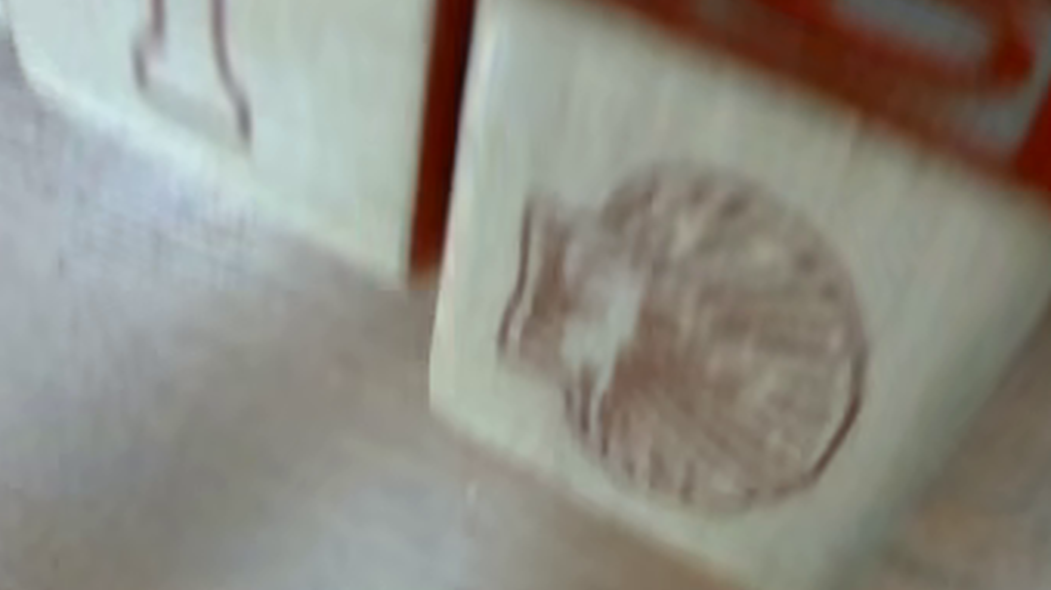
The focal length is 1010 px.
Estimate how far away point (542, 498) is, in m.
0.114
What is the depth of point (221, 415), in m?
0.135
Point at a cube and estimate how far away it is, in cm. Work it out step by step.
Location: (792, 125)
Edge pixels: (471, 82), (1022, 342)
Size in pixels = √((1022 − 471)² + (342 − 82)²) = 609 px
True size ≈ 2.9 cm
Depth = focal length × true size ÷ size in pixels = 1010 × 2.9 ÷ 609 = 4.8 cm
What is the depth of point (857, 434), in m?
0.051
